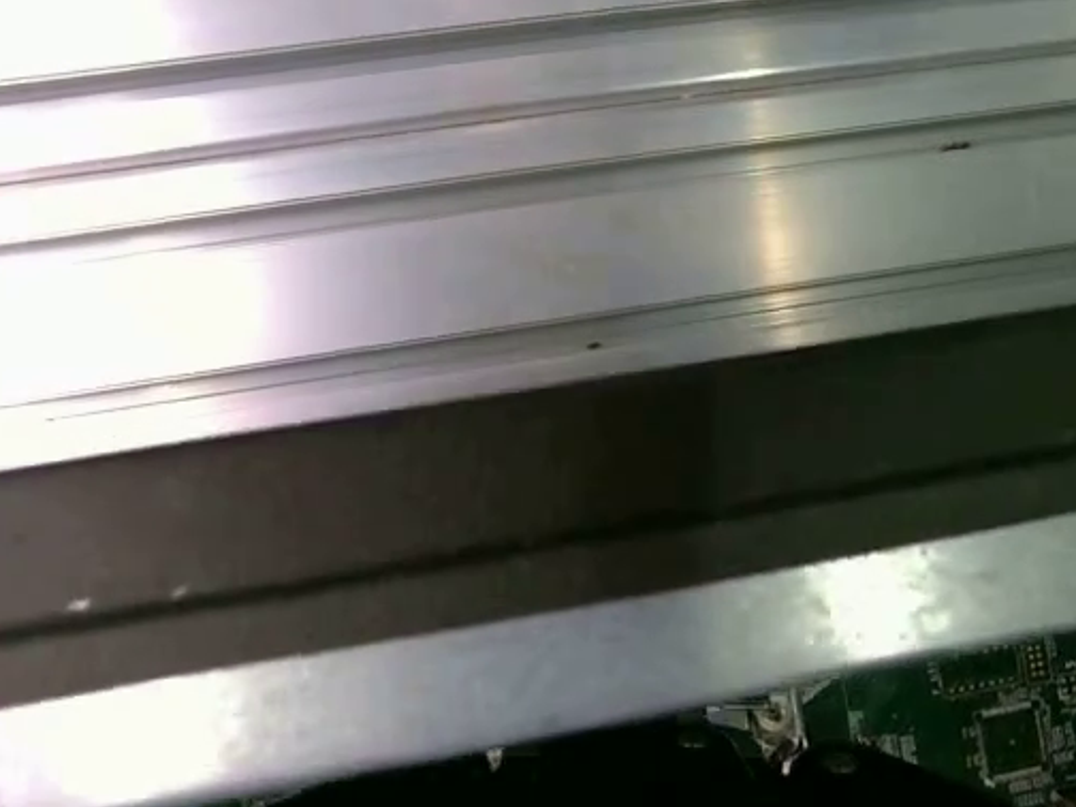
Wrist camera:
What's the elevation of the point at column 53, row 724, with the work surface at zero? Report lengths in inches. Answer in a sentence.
It's 6.7 inches up.

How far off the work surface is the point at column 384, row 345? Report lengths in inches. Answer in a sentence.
It's 0.0 inches up.

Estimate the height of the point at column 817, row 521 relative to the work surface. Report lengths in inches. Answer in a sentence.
Its height is 6.7 inches.

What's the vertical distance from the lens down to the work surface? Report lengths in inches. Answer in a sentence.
The camera is at 8.5 inches.

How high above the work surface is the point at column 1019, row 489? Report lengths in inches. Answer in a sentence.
It's 6.7 inches up.

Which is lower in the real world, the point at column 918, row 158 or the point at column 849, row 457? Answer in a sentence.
The point at column 918, row 158 is lower.

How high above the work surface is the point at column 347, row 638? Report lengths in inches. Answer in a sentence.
Its height is 6.7 inches.

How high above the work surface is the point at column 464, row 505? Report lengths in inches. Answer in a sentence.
Its height is 6.8 inches.

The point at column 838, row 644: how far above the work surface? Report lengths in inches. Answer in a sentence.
Its height is 6.7 inches.

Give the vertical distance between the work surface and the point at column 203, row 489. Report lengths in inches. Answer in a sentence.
Its height is 6.8 inches.

